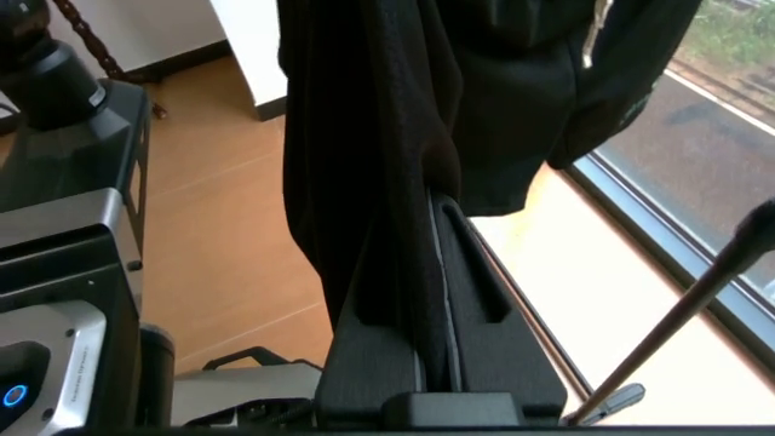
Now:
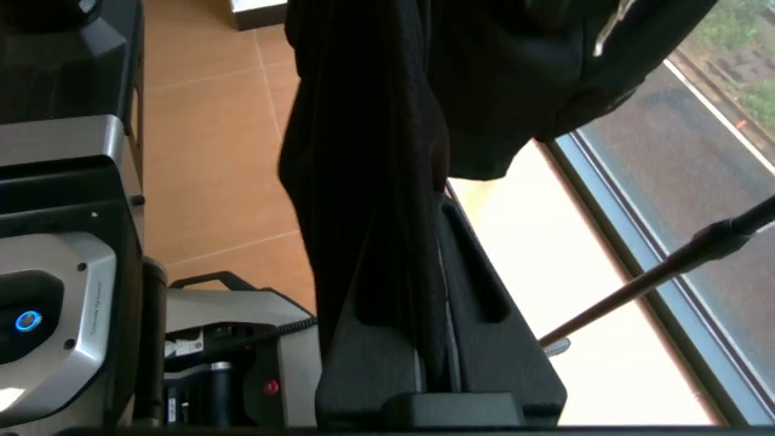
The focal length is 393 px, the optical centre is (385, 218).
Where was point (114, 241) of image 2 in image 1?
[106, 305]
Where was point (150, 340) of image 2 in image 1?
[152, 414]
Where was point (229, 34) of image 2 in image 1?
[253, 125]
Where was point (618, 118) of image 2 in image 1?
[642, 138]
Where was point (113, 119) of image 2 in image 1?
[112, 191]
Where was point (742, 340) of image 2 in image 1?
out of view
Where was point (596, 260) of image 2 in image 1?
[653, 290]
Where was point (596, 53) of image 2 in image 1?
[586, 65]
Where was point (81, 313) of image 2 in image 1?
[64, 380]
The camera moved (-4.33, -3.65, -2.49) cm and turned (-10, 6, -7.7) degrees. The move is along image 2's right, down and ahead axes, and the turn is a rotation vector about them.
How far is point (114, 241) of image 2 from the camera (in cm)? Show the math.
Match in image 1: (106, 305)
Lens distortion: small
Without the rotation = (106, 305) rotated by (10, -6, 7.7) degrees = (39, 196)
Shift in x = 39 - 114 = -75 px
Pixels from centre = 39 - 385 = -346 px
Depth = (focal length * move right - pixels from centre * move ahead) / shift = (393 * (-4.33) - (-346) * (-2.49)) / (-75) = (-1701.69 - 861.54) / (-75) = -2563.23 / (-75) = 34.2 cm
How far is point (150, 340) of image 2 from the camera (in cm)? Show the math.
Match in image 1: (152, 414)
Lens distortion: small
Without the rotation = (152, 414) rotated by (10, -6, 7.7) degrees = (89, 310)
Shift in x = 89 - 150 = -61 px
Pixels from centre = 89 - 385 = -296 px
Depth = (focal length * move right - pixels from centre * move ahead) / shift = (393 * (-4.33) - (-296) * (-2.49)) / (-61) = (-1701.69 - 737.04) / (-61) = -2438.73 / (-61) = 40.0 cm
